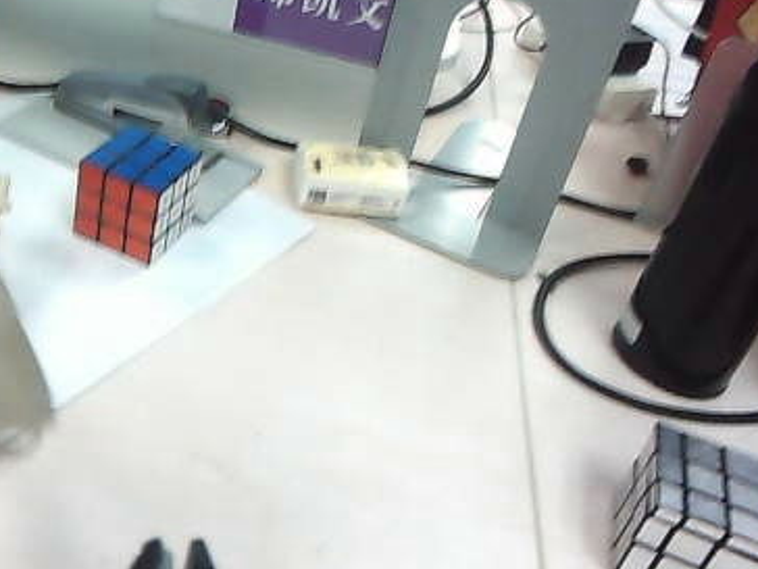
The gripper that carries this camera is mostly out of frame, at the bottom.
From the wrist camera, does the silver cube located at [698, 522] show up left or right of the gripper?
right
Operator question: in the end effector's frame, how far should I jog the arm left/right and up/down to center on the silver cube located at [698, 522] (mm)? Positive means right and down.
(203, 276)
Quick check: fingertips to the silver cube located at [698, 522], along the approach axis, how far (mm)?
230
